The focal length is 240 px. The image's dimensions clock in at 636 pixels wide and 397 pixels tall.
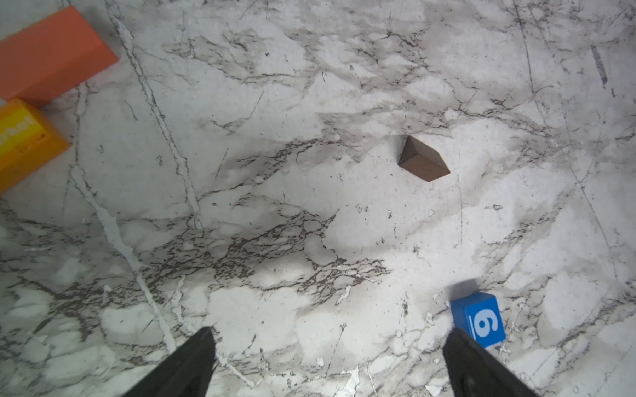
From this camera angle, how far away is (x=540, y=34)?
0.769 ft

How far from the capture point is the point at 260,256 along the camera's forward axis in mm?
163

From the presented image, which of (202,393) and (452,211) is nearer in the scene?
(202,393)

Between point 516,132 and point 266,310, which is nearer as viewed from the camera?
point 266,310

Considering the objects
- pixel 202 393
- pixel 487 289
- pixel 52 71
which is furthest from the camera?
pixel 487 289

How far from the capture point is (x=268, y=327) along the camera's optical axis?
15.6 centimetres

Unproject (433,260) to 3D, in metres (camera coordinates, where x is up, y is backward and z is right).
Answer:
(-0.045, -0.181, 0.091)

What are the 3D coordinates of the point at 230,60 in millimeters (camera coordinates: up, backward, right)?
(94, -181, -63)

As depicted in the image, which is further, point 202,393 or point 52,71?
point 52,71

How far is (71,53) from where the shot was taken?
15.2cm

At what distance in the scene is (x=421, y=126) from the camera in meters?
0.197

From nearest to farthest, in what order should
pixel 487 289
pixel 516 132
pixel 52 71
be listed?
1. pixel 52 71
2. pixel 487 289
3. pixel 516 132

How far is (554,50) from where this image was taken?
0.234 m

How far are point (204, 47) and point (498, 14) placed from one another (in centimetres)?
27.2

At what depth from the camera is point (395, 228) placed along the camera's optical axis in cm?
18.0

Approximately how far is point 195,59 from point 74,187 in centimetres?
10.9

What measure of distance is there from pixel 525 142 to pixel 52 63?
353mm

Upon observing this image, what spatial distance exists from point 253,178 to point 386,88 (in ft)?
0.422

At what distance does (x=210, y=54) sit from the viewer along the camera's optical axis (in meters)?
0.180

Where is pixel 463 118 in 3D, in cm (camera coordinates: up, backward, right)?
(6.6, -20.5, 12.9)

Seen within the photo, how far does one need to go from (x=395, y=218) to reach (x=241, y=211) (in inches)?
4.46

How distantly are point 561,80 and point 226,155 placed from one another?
1.068ft

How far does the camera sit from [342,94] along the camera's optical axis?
19.1 centimetres
